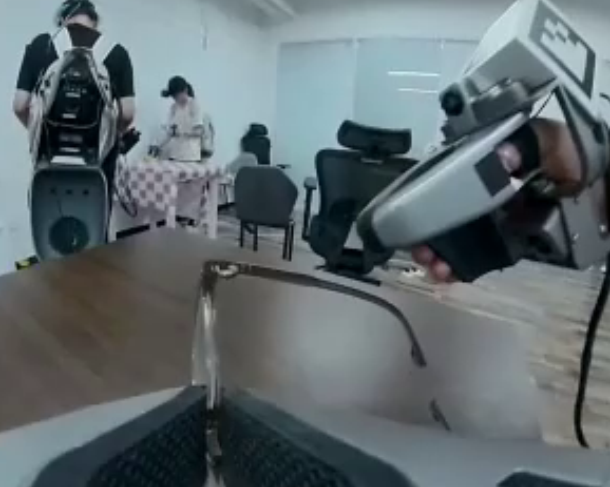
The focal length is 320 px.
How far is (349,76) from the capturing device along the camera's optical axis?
12.841 feet

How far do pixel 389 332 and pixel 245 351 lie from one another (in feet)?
0.723

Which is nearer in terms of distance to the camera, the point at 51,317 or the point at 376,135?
the point at 51,317

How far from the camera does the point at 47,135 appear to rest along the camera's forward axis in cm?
86.6

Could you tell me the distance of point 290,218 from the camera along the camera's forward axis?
2.093 metres

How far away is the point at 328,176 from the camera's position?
1589mm

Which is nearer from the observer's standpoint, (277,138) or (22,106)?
(22,106)

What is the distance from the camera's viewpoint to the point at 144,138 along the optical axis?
253.5cm

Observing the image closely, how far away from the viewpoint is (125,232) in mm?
2515

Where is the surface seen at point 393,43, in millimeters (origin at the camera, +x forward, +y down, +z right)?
(3647, -2417, 1203)

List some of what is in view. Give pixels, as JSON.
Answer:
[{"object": "thin wire glasses", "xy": [212, 342]}]

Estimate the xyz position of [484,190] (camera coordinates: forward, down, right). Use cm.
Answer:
(15.8, -2.5, 9.0)

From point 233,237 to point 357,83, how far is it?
260.3 centimetres

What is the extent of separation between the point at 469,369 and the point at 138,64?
3027 millimetres

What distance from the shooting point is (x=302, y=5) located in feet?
12.441

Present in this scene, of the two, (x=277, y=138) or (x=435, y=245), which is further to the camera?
(x=277, y=138)

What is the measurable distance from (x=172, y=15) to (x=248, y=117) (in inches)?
68.24

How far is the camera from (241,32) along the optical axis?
3.607 metres
